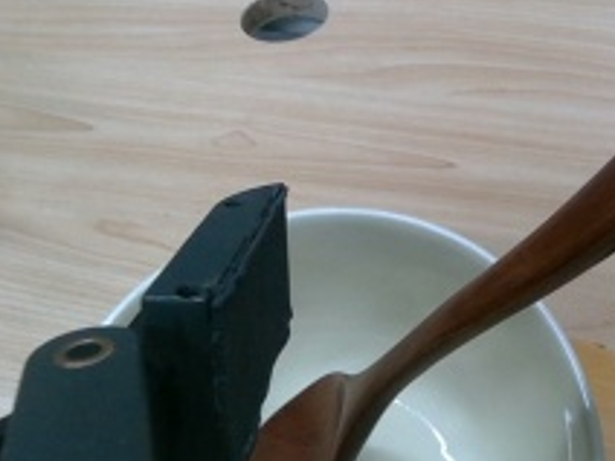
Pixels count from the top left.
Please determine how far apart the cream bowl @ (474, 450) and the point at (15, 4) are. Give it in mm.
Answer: 375 millimeters.
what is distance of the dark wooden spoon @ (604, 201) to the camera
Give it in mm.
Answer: 78 millimeters.
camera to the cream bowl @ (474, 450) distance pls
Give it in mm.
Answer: 179 millimeters.
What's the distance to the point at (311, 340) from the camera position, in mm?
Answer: 199 millimeters.
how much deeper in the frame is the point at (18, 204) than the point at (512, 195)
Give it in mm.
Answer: 46 millimeters.
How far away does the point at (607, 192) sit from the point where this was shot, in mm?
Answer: 78 millimeters.
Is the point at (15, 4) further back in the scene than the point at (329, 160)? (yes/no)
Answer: Yes.
